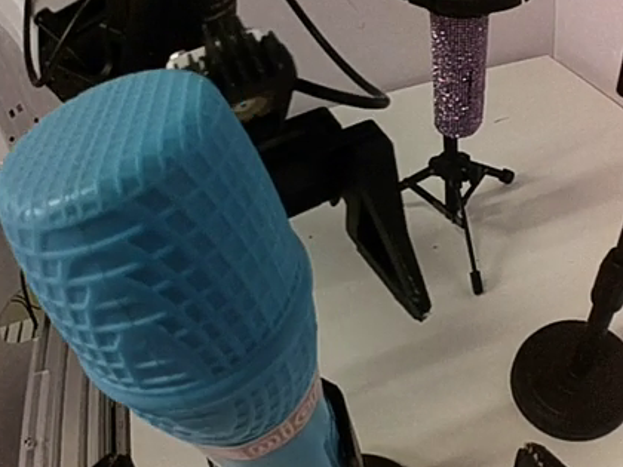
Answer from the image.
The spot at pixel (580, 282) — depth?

approx. 441 mm

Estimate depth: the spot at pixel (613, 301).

approx. 287 mm

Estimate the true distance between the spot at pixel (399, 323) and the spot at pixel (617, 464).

approx. 229 mm

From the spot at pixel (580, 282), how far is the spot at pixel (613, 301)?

approx. 167 mm

